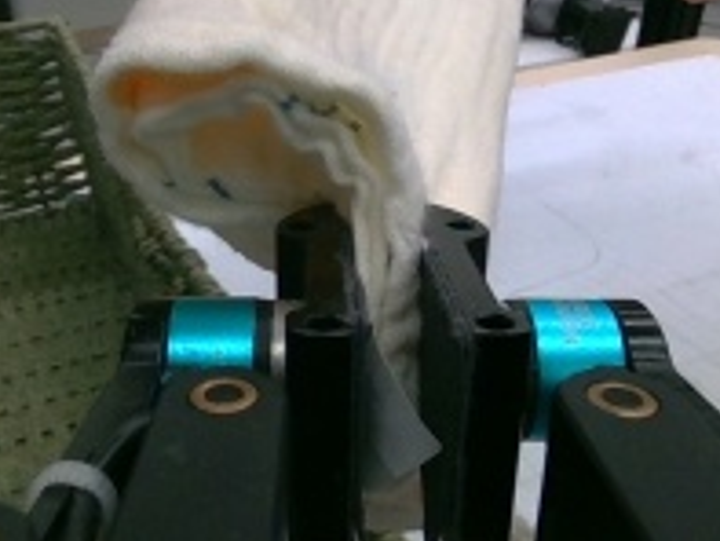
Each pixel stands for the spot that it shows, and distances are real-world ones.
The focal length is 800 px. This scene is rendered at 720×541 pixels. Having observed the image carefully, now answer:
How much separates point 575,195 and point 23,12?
5.377 ft

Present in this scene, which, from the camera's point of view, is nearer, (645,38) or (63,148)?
(63,148)

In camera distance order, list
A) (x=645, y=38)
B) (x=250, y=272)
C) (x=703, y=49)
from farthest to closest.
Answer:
(x=645, y=38) > (x=703, y=49) > (x=250, y=272)

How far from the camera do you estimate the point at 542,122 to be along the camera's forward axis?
0.610 m

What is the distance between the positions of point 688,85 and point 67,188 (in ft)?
1.683

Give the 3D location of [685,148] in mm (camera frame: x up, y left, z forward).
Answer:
(88, -230, 580)

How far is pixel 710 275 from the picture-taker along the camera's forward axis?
0.444 m

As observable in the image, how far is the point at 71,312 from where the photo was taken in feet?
1.259

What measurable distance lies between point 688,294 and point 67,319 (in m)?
0.319

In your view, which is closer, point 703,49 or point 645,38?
point 703,49

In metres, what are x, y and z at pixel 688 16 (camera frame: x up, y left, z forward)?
(0.484, -0.622, 1.537)

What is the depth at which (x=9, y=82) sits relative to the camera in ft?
1.355

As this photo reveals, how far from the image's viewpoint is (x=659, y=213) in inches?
19.68

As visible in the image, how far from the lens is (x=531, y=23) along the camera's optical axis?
104.72 inches

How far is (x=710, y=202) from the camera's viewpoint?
1.685 ft

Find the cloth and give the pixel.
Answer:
[345, 53]

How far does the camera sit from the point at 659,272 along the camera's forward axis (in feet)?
1.467

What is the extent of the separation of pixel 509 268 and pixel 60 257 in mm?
246
